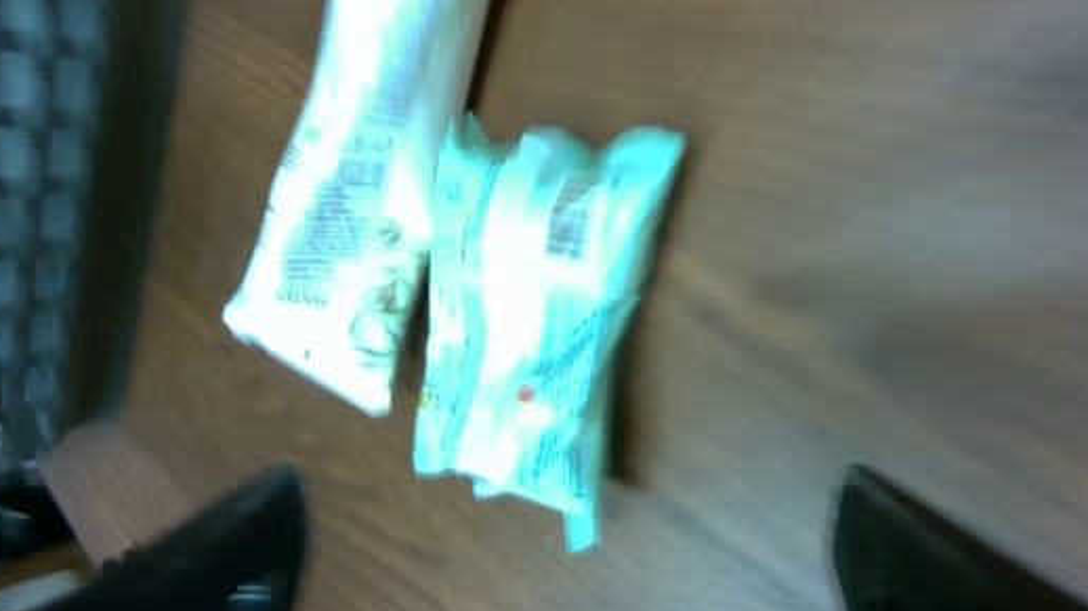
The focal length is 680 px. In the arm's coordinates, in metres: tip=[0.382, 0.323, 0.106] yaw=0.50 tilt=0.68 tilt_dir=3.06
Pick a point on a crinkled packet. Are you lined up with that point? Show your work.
Crinkled packet: pixel (547, 206)
Spot straight below the gripper: (798, 356)
Error right in the picture ≈ -0.064 m
Error up in the picture ≈ 0.041 m
Picture right, in the arm's axes = (cos(yaw), sin(yaw)) = (cos(0.50), sin(0.50)) = (0.878, 0.479)
Picture up, in the arm's axes = (-sin(yaw), cos(yaw)) = (-0.479, 0.878)
Move = error right × picture right + error up × picture up = -0.064 × (0.878, 0.479) + 0.041 × (-0.479, 0.878) = (-0.076, 0.005) m
Goal = tip + move = (0.382, 0.323) + (-0.076, 0.005) = (0.306, 0.328) m
Length of the move = √((-0.076)² + 0.005²) = 0.076 m
Lined up (within 0.02 m)? 0.076 ≥ 0.02, so no
